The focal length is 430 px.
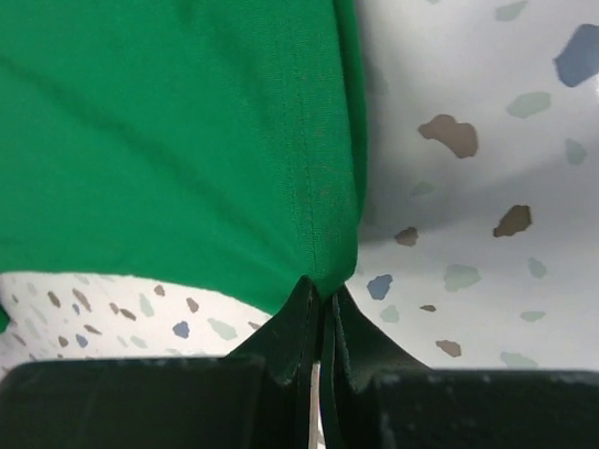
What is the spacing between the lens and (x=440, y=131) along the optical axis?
13.7 centimetres

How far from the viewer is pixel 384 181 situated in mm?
155

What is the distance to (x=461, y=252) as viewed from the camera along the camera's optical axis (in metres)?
0.155

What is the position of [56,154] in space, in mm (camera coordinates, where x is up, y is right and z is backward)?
(37, -130, -239)

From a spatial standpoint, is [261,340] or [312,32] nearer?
[261,340]

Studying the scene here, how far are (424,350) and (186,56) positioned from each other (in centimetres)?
15.6

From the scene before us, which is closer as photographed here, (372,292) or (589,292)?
(589,292)

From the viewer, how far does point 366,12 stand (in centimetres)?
13.0

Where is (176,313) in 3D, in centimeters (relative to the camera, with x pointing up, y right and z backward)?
(-5.4, -7.5, -26.8)

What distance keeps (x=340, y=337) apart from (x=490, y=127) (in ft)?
0.271

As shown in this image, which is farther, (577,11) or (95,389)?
(577,11)

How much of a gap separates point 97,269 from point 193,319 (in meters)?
0.071

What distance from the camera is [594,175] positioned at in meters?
0.121

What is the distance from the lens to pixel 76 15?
7.25 inches

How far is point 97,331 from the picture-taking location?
33.5cm

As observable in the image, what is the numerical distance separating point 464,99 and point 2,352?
1.745 feet

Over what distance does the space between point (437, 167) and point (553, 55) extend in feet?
0.152

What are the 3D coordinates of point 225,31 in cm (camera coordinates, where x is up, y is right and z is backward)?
(6.8, -2.6, -15.4)

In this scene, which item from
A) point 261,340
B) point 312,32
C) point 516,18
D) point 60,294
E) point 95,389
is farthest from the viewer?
point 60,294

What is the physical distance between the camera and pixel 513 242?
0.143 metres

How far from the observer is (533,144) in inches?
4.93

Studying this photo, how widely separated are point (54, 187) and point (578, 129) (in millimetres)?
259

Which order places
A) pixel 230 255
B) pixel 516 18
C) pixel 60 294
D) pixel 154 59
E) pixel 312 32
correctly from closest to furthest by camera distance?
pixel 516 18 → pixel 312 32 → pixel 154 59 → pixel 230 255 → pixel 60 294
